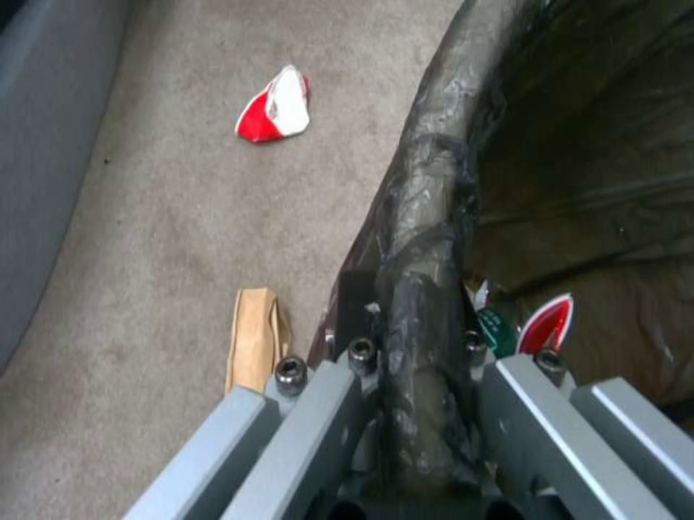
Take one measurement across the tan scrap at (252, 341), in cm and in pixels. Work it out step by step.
Actual size ≈ 8.2 cm
Edges: (230, 339), (291, 345)
Size in the image = √((291 − 230)² + (345 − 339)²) = 61 px
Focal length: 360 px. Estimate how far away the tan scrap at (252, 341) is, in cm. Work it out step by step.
Depth = focal length × actual size / size in the image = 360 × 8.2 / 61 = 48.4 cm
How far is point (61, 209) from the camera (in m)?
0.567
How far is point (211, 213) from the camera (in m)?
0.601
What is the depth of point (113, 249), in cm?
57.2
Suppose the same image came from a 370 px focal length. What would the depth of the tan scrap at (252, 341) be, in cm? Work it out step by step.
Depth = focal length × actual size / size in the image = 370 × 8.2 / 61 = 49.7 cm
